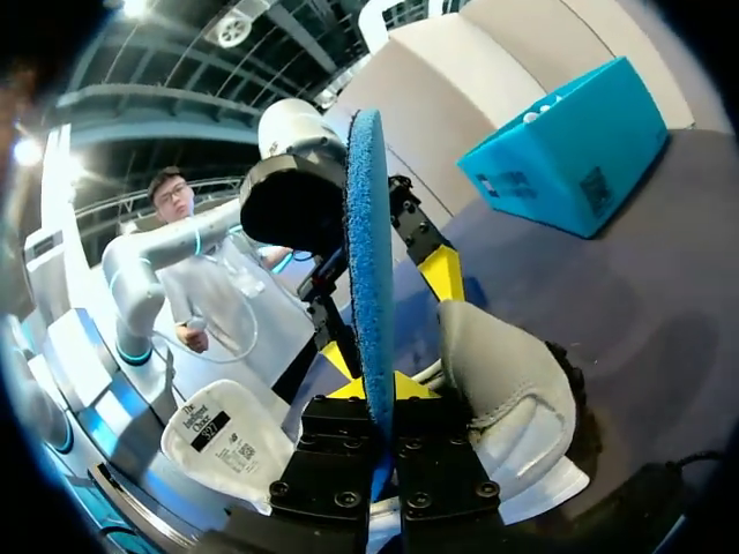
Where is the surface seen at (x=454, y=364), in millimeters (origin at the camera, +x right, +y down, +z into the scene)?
(24, 28, 80)

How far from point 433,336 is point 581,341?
0.202m

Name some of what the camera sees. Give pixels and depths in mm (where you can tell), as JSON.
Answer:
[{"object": "insole", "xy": [370, 277]}, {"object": "shoe", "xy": [502, 388], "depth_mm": 70}]

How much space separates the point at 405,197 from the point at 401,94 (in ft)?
5.325

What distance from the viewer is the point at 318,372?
1.853ft

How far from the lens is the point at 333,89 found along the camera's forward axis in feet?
14.731

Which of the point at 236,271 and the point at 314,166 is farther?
the point at 236,271

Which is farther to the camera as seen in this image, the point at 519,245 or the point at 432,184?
the point at 432,184

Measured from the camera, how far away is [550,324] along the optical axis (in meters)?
0.174

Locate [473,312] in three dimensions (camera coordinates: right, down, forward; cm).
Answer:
(3.3, 1.0, 8.6)

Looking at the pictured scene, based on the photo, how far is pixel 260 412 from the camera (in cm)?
12.5

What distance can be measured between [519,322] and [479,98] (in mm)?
1544

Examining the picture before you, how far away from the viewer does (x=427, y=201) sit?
5.727ft

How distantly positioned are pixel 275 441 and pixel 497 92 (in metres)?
1.844

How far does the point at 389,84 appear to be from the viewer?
1.252 metres

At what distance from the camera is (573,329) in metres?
0.149

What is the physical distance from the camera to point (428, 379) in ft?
0.381

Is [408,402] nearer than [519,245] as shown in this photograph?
Yes
